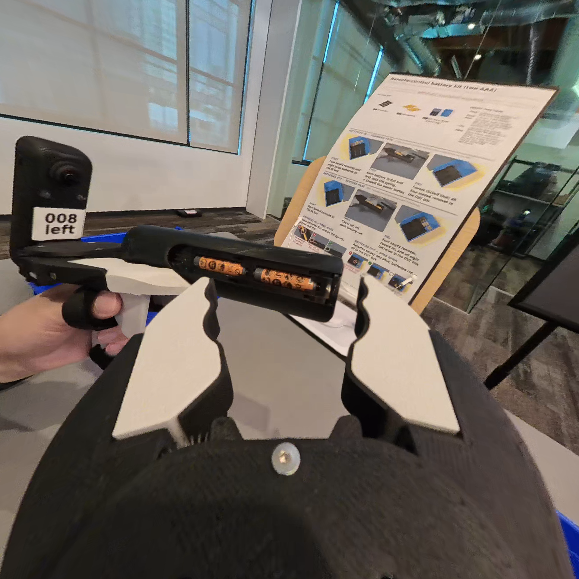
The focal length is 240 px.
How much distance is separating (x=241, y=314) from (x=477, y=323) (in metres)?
2.622

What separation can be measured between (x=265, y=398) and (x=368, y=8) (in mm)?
5284

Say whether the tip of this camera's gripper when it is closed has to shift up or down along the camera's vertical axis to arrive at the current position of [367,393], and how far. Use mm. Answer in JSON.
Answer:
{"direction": "down", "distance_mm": 35}

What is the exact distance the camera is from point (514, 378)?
1.729 meters

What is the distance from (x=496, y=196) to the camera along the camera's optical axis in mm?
4827

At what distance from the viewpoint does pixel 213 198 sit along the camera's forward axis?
3307mm

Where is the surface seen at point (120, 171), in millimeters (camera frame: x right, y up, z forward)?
(-1683, 1170, 2414)

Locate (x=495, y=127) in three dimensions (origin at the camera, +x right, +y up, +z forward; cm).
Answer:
(32.4, 25.6, 38.3)

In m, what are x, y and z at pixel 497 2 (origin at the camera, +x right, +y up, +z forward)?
(2.280, 3.143, 2.663)

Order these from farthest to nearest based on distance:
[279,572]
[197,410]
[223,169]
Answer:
1. [223,169]
2. [197,410]
3. [279,572]

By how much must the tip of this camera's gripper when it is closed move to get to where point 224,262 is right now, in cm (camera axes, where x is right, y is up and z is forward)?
(-4.5, 1.2, 2.6)

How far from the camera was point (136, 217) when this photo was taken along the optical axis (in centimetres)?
264.2

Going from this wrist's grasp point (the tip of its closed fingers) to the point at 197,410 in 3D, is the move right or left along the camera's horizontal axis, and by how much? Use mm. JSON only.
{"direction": "left", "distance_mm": 24}

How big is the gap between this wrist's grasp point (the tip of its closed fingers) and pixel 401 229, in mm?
346

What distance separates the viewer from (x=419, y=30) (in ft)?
10.820

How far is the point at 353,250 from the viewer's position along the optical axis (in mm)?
459

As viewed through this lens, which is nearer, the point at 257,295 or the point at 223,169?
the point at 257,295

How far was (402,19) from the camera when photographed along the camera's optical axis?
3172 mm

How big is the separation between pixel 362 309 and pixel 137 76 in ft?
10.565

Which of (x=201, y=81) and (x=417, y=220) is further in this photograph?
(x=201, y=81)

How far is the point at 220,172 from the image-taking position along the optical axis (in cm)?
319.7

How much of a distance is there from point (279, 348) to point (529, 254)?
20.912 feet

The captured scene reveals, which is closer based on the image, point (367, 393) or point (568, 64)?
point (367, 393)

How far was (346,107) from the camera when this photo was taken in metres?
4.435

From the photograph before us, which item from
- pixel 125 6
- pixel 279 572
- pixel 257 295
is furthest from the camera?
pixel 125 6

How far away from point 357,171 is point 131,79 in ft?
9.464

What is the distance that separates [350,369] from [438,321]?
250.3 centimetres
